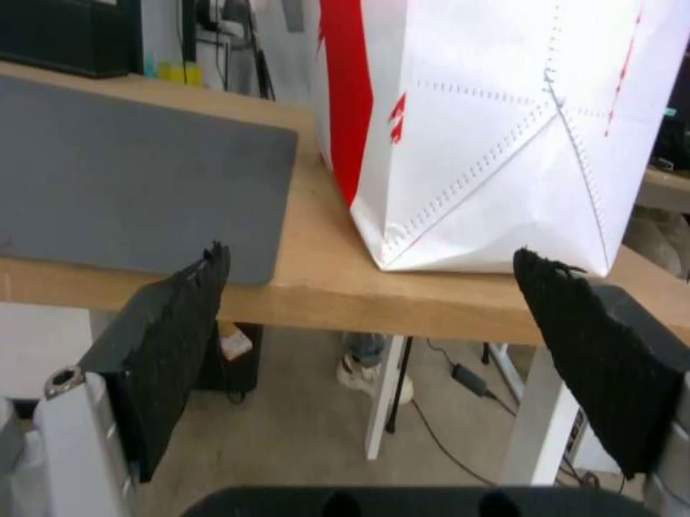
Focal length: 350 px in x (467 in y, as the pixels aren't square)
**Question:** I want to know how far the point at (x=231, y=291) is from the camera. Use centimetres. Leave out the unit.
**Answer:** 19.0

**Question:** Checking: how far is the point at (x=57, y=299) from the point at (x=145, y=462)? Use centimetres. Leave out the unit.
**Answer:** 15.3

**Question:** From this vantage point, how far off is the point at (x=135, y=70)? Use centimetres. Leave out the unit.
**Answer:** 74.0

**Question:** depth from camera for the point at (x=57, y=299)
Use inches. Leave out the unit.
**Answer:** 7.3

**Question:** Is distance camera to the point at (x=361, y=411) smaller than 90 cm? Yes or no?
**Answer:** no

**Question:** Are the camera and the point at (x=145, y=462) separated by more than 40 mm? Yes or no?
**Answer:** yes

